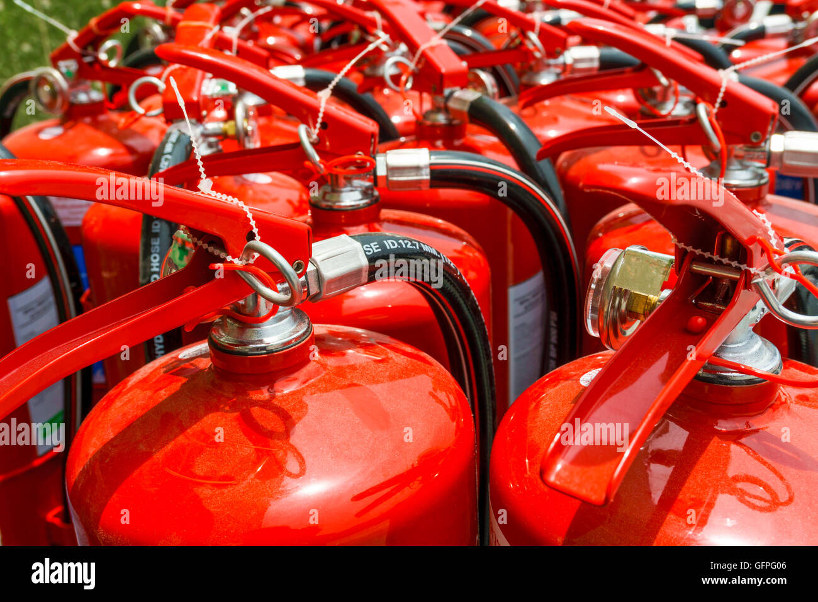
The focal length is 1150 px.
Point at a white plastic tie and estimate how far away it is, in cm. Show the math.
Pixel: (209, 190)
Edge pixels: (172, 77), (240, 264)
Size in the image = √((240 − 172)² + (264 − 77)²) = 199 px
Actual size ≈ 6.9 cm
Distance from the camera = focal length × actual size ÷ size in the image = 1150 × 6.9 ÷ 199 = 39.9 cm
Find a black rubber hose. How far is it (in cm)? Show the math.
Pixel: (457, 338)
Edge pixels: (408, 237), (486, 545)
Size in the image = √((486 − 408)² + (545 − 237)²) = 318 px
Actual size ≈ 13.1 cm
Distance from the camera = focal length × actual size ÷ size in the image = 1150 × 13.1 ÷ 318 = 47.4 cm
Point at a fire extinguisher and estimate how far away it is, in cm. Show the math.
Pixel: (526, 189)
Edge pixels: (160, 48), (569, 310)
Size in the image = √((569 − 160)² + (310 − 48)²) = 486 px
Actual size ≈ 23.4 cm
Distance from the camera = focal length × actual size ÷ size in the image = 1150 × 23.4 ÷ 486 = 55.4 cm
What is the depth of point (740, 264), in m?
0.35
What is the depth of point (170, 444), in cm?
38.0
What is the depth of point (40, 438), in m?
0.65
